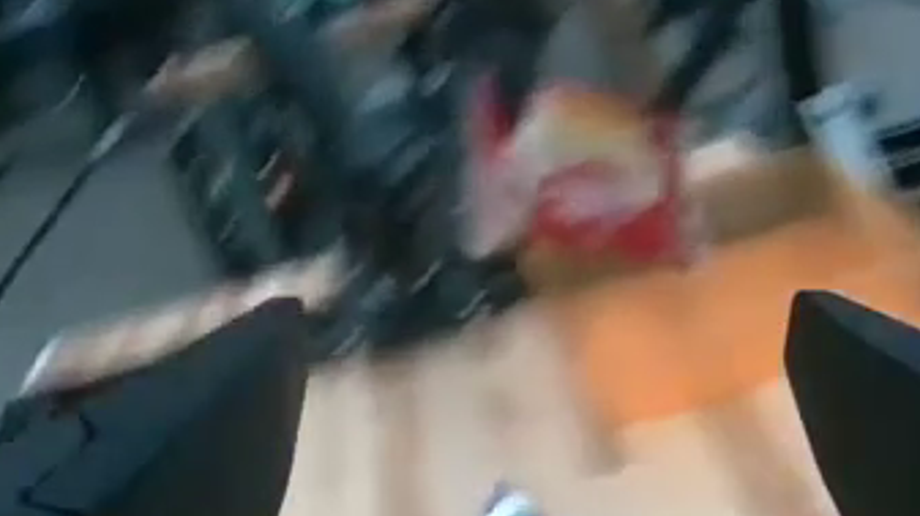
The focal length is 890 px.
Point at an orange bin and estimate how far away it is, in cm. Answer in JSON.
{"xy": [839, 236], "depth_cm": 70.0}
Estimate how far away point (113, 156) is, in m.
4.60
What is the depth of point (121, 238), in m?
3.51
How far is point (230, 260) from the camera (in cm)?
254.6
